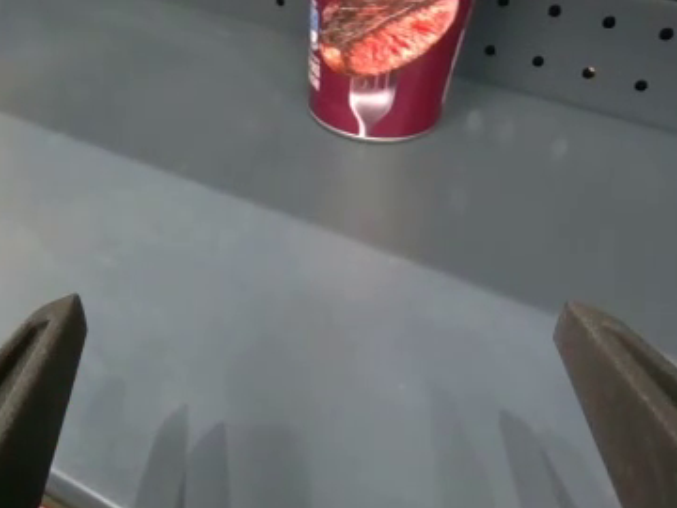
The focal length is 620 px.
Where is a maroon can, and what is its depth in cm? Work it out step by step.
Pixel: (386, 42)
Endpoints: (309, 69), (452, 69)
Apparent span = 452 - 309 = 143 px
Real span ≈ 6.5 cm
Depth = focal length * real span / apparent span = 620 * 6.5 / 143 = 28.2 cm
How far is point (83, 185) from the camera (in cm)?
26.9
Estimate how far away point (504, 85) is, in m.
0.338
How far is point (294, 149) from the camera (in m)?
0.297
